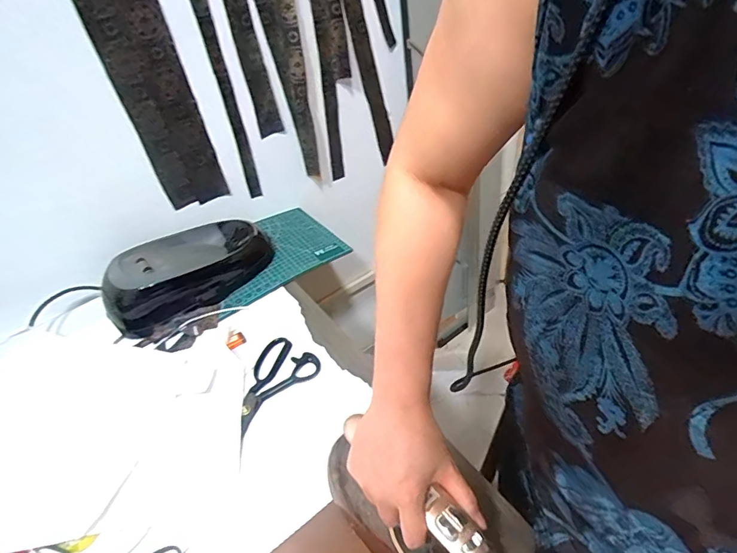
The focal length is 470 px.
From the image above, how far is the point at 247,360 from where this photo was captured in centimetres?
72.8

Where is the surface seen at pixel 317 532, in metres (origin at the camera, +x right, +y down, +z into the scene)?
(-0.058, 0.290, 0.527)

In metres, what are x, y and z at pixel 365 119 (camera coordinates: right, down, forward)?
(-0.007, -0.354, 1.048)

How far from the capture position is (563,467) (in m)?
0.268

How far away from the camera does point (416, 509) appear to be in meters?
0.404

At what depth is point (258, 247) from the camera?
879mm

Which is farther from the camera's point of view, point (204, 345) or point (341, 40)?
point (341, 40)

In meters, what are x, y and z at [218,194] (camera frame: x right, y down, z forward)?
(-0.298, -0.163, 0.922)

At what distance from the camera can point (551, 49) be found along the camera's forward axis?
0.199 meters

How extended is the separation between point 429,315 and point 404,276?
0.145ft

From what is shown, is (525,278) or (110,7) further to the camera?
(110,7)

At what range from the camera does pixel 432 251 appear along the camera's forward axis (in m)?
0.416

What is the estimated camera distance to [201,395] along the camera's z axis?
67.6cm

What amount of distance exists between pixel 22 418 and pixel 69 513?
0.199 metres

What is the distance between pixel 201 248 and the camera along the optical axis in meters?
0.884

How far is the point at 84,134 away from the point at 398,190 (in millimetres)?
616

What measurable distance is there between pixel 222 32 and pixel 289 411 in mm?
621

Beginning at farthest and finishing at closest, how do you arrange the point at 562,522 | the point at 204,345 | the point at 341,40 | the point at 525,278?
1. the point at 341,40
2. the point at 204,345
3. the point at 562,522
4. the point at 525,278

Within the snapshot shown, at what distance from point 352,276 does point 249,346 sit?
0.563 meters

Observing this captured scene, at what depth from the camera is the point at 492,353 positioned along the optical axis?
61.87 inches

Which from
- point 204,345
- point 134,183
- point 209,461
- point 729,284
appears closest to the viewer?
point 729,284

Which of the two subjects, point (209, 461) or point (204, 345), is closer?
point (209, 461)

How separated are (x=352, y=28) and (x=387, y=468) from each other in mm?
833
